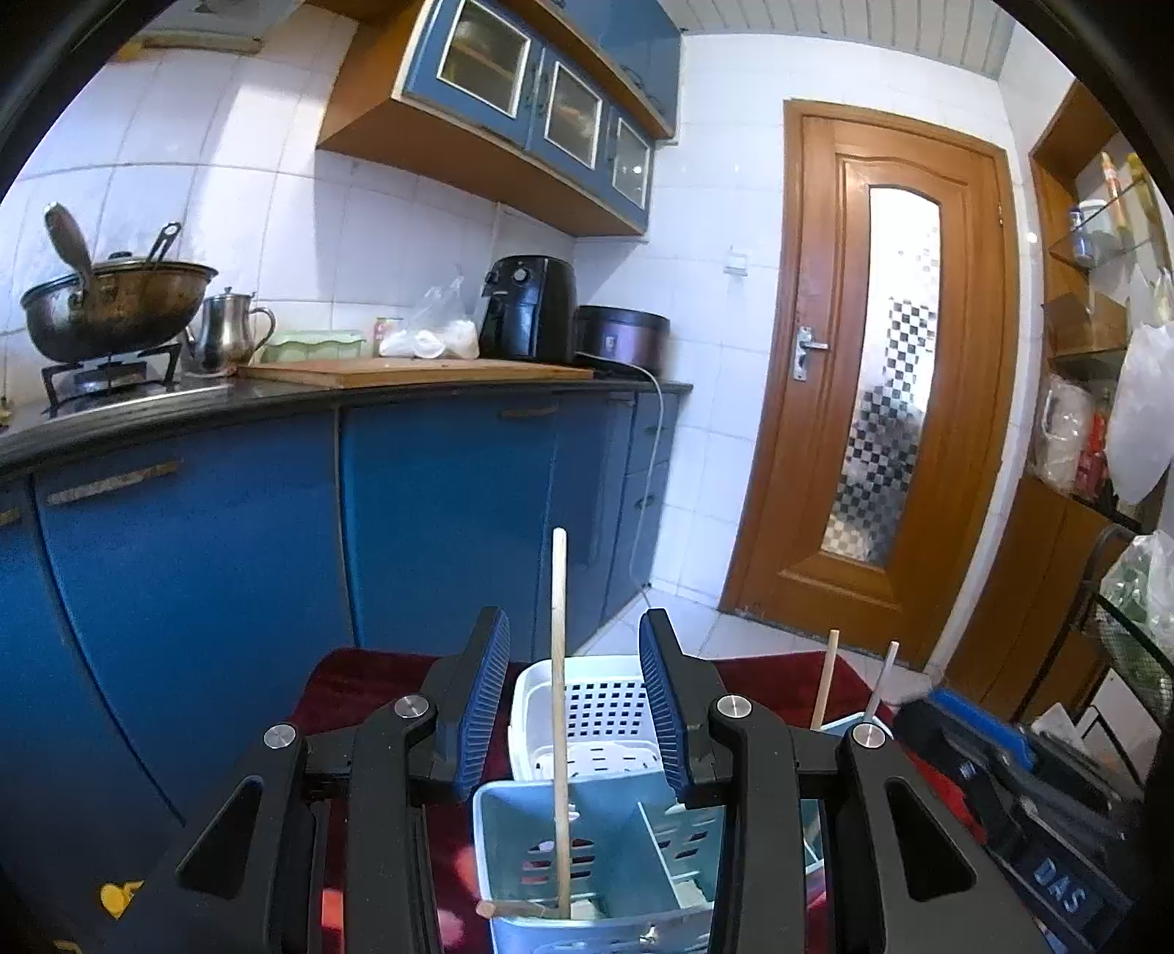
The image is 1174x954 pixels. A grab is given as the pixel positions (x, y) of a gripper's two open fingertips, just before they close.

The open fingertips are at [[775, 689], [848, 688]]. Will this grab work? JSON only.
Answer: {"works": true}

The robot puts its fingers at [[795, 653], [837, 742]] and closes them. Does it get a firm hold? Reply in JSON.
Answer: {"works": true}

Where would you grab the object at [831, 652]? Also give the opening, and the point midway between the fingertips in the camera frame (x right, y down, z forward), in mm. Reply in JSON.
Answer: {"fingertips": [[789, 692], [840, 694]], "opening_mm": 30, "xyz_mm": [114, 92, 184]}

